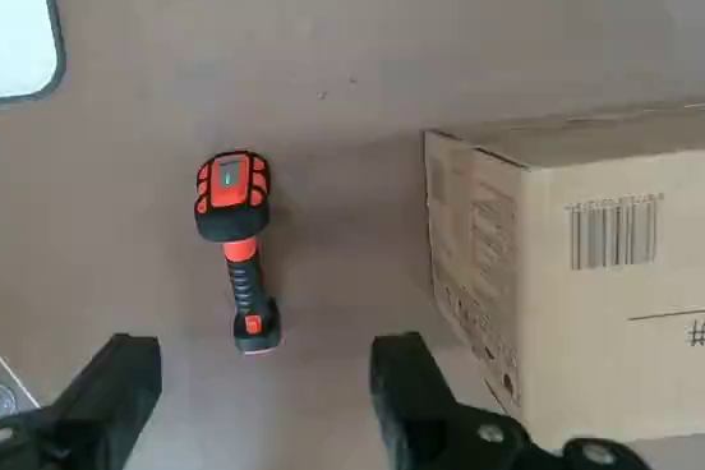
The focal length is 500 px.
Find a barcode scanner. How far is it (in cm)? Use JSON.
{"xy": [233, 213], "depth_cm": 44.0}
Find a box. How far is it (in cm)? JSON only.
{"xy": [567, 220], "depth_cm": 30.0}
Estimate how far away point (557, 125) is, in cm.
47.0
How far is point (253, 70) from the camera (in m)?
0.502
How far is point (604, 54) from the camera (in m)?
0.508
